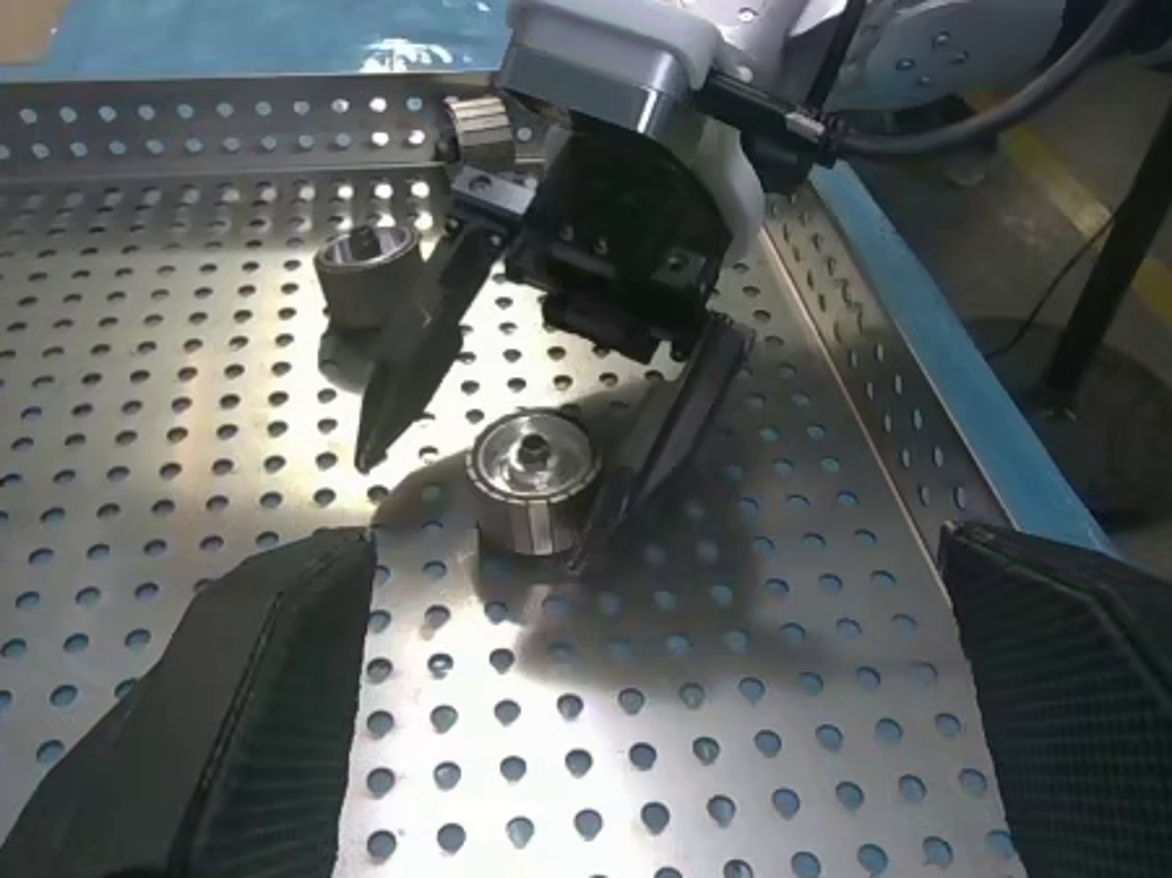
Ignore everything else; how wide is the metal roller seen at (x=532, y=465) (cm)? Reply in plain English. Answer: Around 3.4 cm across.
So how far away from us is the metal roller seen at (x=532, y=465) in this picture (cm)? Reply in plain English. Answer: About 26.5 cm from the camera.
